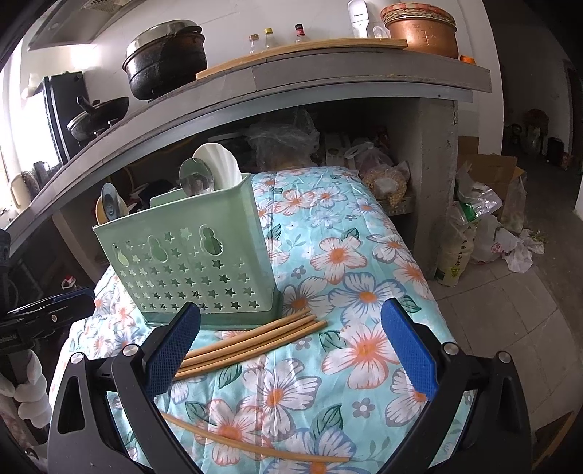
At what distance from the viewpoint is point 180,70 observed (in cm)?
45.5

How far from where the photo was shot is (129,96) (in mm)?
764

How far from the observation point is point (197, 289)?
0.200m

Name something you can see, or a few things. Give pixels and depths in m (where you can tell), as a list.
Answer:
- flowered cloth (346, 255): 0.261 m
- copper bowl (423, 30)
- pale green utensil holder (193, 255): 0.180 m
- concrete counter (328, 78): 0.352 m

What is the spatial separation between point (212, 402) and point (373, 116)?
3.183ft

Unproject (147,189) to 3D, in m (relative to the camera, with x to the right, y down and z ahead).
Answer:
(-0.730, -0.269, 0.973)

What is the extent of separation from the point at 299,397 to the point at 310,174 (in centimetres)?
40.7

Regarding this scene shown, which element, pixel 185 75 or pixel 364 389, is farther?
pixel 185 75

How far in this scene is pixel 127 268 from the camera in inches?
7.68

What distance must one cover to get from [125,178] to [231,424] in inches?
51.42

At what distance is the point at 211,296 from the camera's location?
0.203 m

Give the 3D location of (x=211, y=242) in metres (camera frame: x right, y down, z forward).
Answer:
(-0.062, 0.001, 0.172)

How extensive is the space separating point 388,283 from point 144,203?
1.011m

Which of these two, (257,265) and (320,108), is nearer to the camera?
(257,265)

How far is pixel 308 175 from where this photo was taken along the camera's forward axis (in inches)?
17.80

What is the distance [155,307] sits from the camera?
222 mm

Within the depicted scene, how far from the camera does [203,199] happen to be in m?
0.154

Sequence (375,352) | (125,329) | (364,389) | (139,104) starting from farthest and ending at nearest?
(139,104)
(125,329)
(375,352)
(364,389)
